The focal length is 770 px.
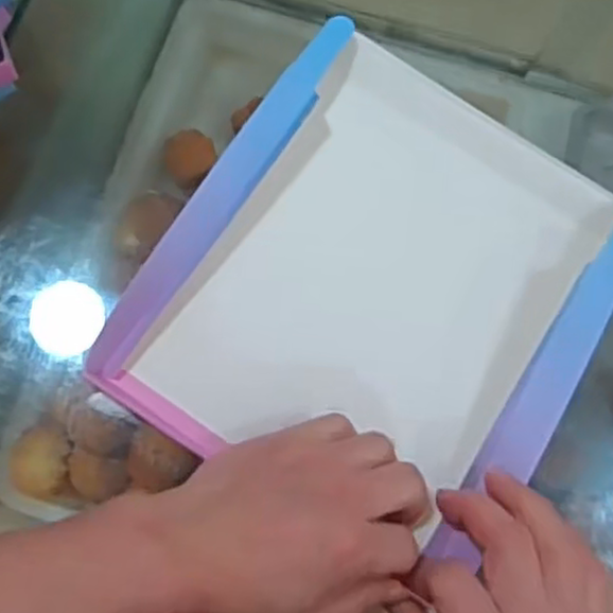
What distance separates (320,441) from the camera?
408mm

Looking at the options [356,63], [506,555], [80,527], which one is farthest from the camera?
[356,63]

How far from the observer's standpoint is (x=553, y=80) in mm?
893

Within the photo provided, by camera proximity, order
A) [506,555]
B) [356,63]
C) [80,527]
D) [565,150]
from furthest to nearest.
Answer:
[565,150] → [356,63] → [506,555] → [80,527]

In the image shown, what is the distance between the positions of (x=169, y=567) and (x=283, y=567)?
0.172 feet

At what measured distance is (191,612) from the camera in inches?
14.42

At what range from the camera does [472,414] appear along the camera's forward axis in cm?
47.4

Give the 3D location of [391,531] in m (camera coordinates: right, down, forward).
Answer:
(0.041, 0.108, 0.398)

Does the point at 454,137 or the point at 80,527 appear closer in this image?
the point at 80,527

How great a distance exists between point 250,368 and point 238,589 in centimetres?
15.5

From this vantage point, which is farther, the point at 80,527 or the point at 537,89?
the point at 537,89

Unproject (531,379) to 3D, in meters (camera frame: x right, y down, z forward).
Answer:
(0.129, 0.040, 0.466)

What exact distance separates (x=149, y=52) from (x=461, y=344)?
553mm

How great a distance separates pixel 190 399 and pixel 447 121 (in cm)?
24.4

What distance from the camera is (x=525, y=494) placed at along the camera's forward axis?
42.7cm

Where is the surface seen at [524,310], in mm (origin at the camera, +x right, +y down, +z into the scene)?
(133, 0, 488)

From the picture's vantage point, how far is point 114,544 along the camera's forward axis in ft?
1.181

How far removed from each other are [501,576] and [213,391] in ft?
0.628

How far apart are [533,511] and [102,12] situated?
635 mm

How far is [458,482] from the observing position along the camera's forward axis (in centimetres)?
45.6

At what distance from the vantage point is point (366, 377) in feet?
1.621

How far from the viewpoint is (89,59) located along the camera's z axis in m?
0.781

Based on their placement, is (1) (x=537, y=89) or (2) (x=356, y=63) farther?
(1) (x=537, y=89)
